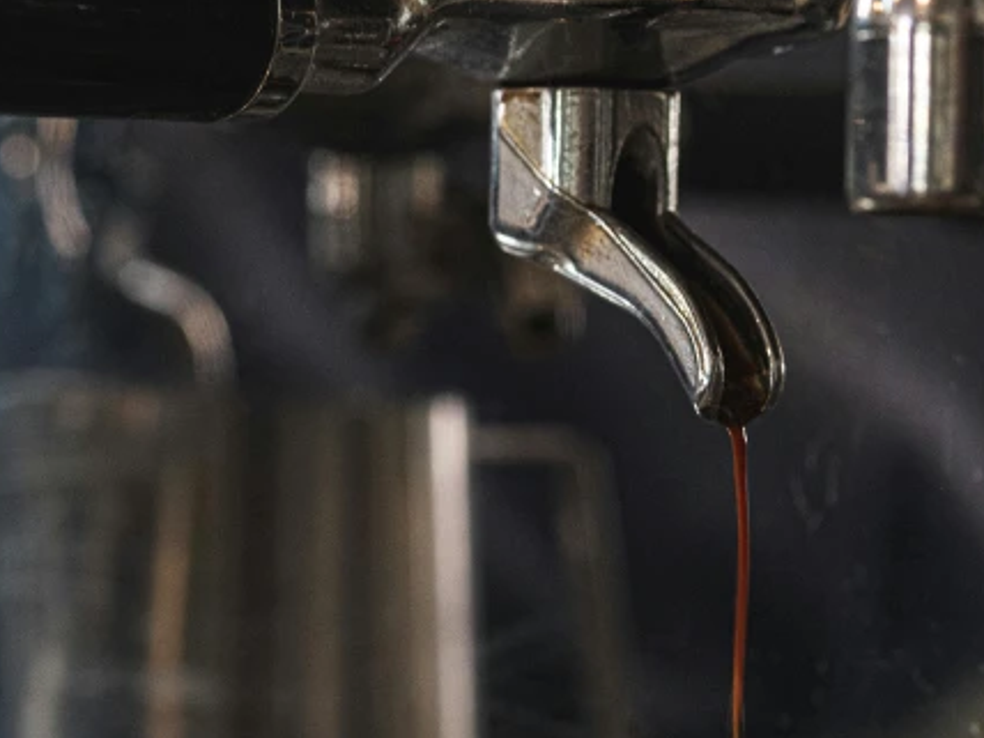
What's the as-the-crow-flies distance from the coffee stream at (741,617) to the portafilter spout at (631,233)?
Answer:
~5.7 cm
Let me know the length of the portafilter spout at (631,233).
Answer:
~5.7 cm
